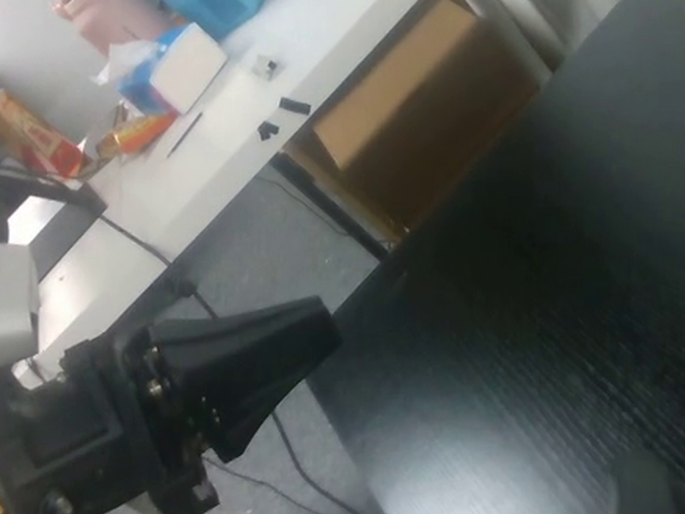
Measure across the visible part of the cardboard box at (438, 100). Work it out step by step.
Actual span ≈ 30.9 cm
Endpoints: (348, 187), (501, 40)
Apparent span = √((501 − 348)² + (187 − 40)²) = 212 px
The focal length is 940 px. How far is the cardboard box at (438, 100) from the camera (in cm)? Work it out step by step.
Distance = focal length × actual span ÷ apparent span = 940 × 30.9 ÷ 212 = 137.0 cm
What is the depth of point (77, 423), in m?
0.365
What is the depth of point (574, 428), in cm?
51.1
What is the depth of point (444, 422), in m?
0.586
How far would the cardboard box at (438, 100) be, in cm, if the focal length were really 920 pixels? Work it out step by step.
Distance = focal length × actual span ÷ apparent span = 920 × 30.9 ÷ 212 = 134.1 cm
